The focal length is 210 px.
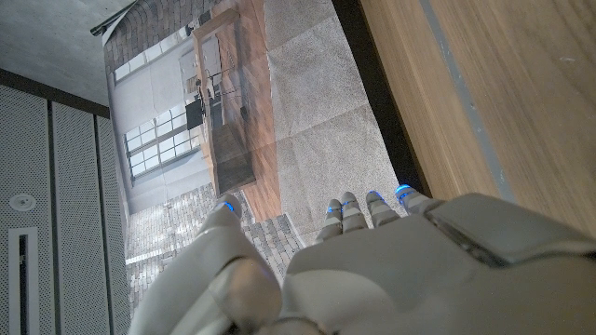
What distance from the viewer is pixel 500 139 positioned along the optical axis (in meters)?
0.196

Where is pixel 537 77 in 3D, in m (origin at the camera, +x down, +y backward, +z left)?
(-0.065, -0.146, -0.169)

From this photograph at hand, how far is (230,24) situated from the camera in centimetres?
61.1

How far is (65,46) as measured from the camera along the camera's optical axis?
931 millimetres

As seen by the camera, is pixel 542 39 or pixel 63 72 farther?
pixel 63 72

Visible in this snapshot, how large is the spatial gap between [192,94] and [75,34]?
785 millimetres

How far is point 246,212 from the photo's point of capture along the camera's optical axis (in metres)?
0.520

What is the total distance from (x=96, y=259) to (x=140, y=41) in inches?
37.85

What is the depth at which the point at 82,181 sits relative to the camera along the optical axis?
1.056 m

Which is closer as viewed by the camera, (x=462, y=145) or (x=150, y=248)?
(x=462, y=145)

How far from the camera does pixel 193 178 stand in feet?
1.907

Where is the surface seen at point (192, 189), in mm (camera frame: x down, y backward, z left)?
(30, -577, 299)

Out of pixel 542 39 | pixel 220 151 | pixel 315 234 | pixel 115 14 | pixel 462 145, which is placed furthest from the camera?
pixel 115 14

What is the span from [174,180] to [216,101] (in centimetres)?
24.1

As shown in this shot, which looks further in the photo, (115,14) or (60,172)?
(60,172)

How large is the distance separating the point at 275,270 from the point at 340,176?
0.251 m

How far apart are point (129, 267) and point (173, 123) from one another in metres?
0.417

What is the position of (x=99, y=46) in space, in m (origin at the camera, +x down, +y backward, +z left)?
(-0.561, -0.955, 0.924)

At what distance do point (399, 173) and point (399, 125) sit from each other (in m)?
0.109

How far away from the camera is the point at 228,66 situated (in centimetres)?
59.2

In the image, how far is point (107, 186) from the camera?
44.19 inches

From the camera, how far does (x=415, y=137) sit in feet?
1.371

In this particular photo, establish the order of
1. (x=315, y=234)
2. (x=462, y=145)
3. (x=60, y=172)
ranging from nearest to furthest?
(x=462, y=145) < (x=315, y=234) < (x=60, y=172)
